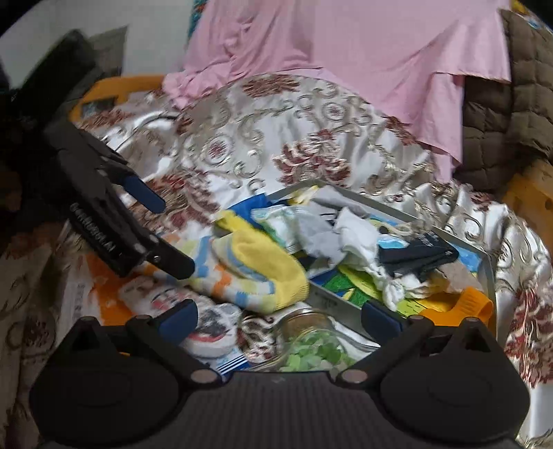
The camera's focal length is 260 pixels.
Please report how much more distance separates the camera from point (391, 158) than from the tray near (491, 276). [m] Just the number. 0.230
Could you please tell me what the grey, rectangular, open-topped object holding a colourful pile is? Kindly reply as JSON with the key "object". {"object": "tray"}
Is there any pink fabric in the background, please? Yes, there is pink fabric in the background.
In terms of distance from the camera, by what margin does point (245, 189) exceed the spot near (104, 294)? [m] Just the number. 0.288
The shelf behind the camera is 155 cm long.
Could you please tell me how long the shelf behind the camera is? The shelf behind the camera is 155 cm long.
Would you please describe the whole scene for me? A grey tray filled with a jumble of colourful, crumpled items sits on a white cloth with a dark red floral pattern. A striped piece of fabric and a see-through container lie in front of it, and pink fabric hangs behind. Black gripper fingers are at the bottom of the view, and a black mechanical arm reaches in from the left.
